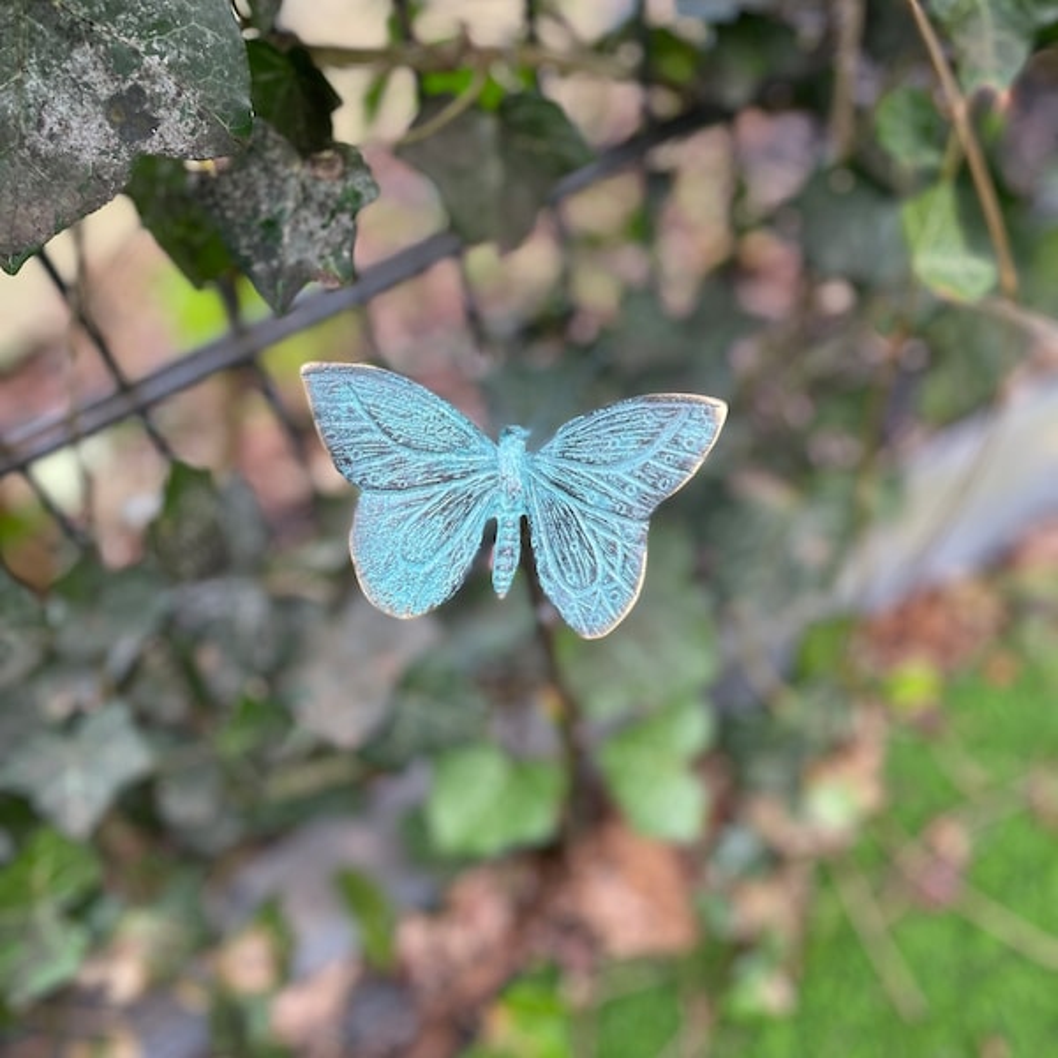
Based on this photo, what's the distance between the green leaf at x=288, y=212 and the butterfly sculpture at x=503, y=487? I need it in centimetres. Answer: Approximately 9.3 centimetres.
Tell me how far into the scene the green leaf at x=288, y=212 sits, measured from the camera. I need it in centimetres. Answer: The green leaf at x=288, y=212 sits about 39.5 centimetres away.
From the camera, how far is the butterfly sculpture? I need it in centimetres. Answer: Maybe 35.4 centimetres.
To grasp the green leaf at x=288, y=212, what opening width is needed? I need it in centimetres. Answer: Best guess: 4.0 centimetres.
